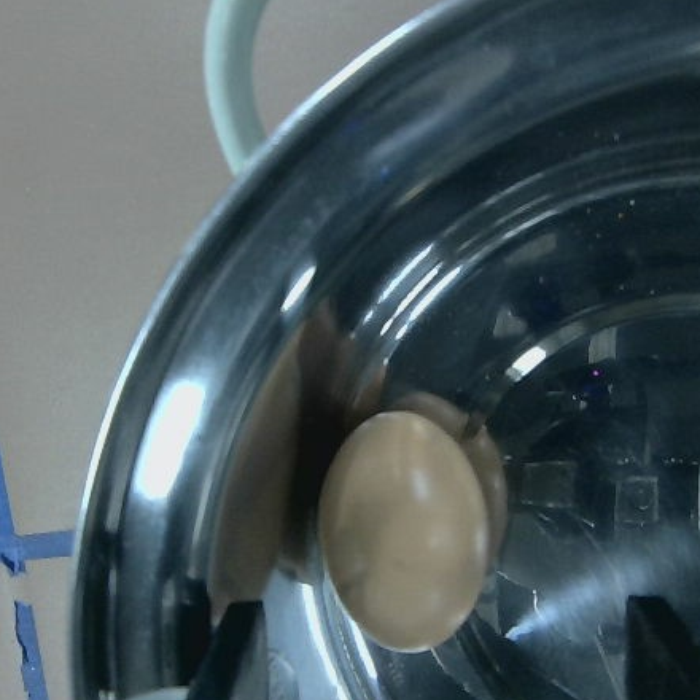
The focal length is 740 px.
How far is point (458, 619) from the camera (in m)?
0.186
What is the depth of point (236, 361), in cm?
13.6
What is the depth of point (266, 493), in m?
0.160
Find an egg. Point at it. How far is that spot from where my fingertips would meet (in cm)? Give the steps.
Where the fingertips would meet: pixel (441, 632), depth ≈ 16.0 cm
Egg: pixel (403, 525), depth ≈ 18.0 cm
Forward = object depth - fingertip depth = 18.0 - 16.0 = 2.0 cm
Right of the fingertips ≈ -0.8 cm
Down from the fingertips ≈ -1.9 cm
Total distance = √(forward² + right² + down²) = √(2.0² + (-0.8)² + (-1.9)²) = 2.9 cm
